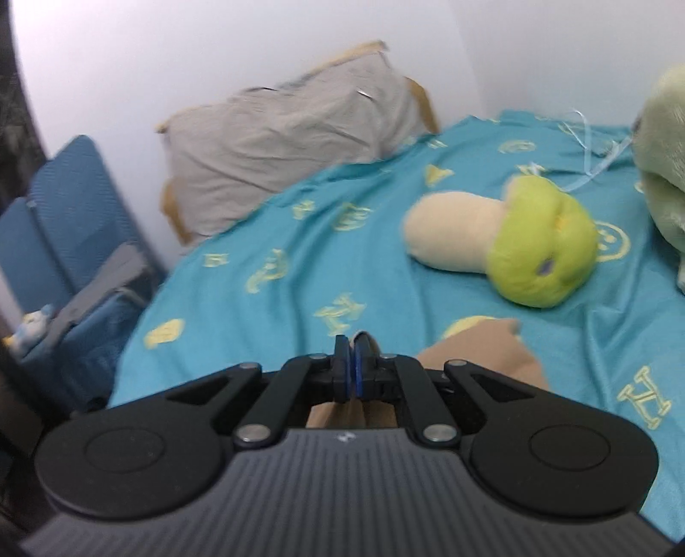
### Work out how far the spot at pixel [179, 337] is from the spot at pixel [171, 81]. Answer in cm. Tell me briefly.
Around 84.2cm, point to point.

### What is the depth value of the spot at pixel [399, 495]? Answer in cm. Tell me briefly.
4.2cm or so.

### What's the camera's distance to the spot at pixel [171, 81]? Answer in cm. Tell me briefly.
Looks like 77.1cm.

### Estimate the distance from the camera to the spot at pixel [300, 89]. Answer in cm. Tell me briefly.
Depth: 77.4cm.

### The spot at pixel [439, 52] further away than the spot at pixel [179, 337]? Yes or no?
Yes.

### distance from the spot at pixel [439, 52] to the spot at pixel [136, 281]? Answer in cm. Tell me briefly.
Approximately 118.5cm.

